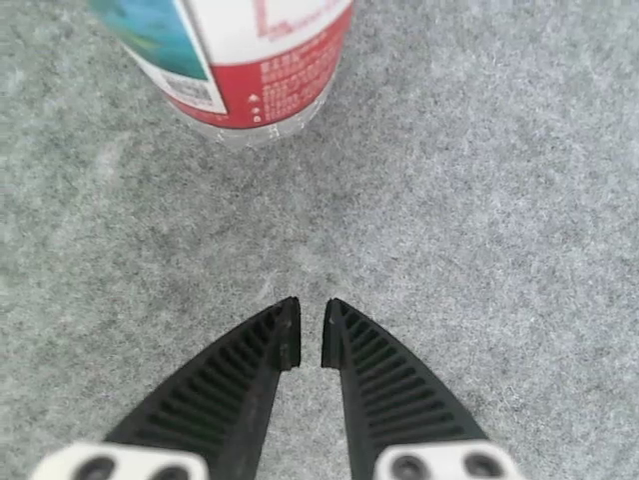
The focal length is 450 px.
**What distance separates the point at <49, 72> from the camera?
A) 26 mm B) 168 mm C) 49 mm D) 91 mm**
B)

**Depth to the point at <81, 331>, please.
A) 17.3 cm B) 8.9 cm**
A)

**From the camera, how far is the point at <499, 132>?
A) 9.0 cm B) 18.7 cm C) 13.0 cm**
B)

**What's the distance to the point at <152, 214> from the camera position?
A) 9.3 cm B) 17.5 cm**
B)

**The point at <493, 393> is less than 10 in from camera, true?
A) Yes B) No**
A)

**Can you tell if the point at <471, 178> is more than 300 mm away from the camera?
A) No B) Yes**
A)

